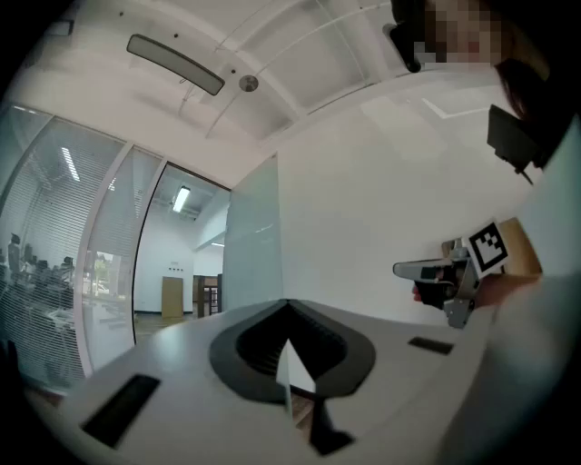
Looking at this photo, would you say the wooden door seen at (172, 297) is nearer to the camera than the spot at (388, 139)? No.
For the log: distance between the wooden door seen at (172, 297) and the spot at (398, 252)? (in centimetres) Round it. 522
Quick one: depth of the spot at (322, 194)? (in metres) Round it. 1.20
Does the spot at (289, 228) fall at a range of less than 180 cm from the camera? Yes.
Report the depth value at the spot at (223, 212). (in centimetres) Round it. 293
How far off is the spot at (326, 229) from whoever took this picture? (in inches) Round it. 43
